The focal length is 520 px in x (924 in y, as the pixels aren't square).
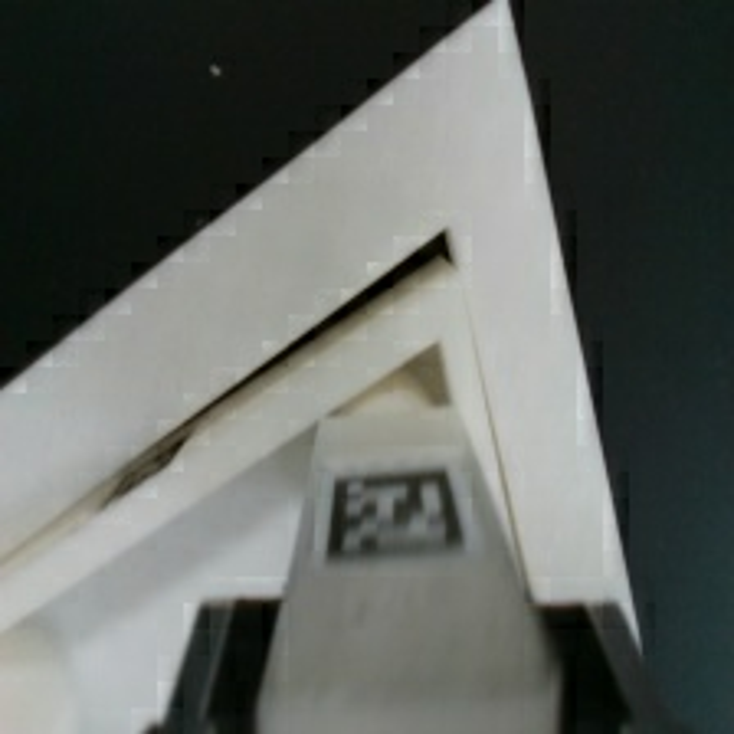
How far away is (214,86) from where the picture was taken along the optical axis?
5.34 inches

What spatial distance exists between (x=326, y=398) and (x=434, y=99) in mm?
41

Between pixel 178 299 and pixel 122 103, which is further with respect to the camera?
pixel 122 103

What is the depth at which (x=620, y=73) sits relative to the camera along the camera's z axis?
0.13 metres

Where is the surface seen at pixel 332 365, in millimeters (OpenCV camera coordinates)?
(-8, 0, 104)

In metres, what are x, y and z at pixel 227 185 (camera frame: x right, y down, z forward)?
(-0.039, -0.026, 0.138)

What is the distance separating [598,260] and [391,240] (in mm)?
59

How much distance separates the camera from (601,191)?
0.13 m

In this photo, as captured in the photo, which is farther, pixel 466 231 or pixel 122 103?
pixel 122 103

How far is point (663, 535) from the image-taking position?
5.53 inches

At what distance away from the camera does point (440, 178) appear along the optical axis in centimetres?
10.8

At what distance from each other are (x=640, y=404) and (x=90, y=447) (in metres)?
0.14

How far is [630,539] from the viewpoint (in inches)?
5.56

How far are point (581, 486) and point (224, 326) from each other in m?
0.08

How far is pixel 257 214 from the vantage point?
0.362ft

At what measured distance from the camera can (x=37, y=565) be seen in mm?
121

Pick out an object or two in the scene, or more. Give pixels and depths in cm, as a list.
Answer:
- white leg (31, 679): 14.3 cm
- large white tray (312, 312): 11.1 cm
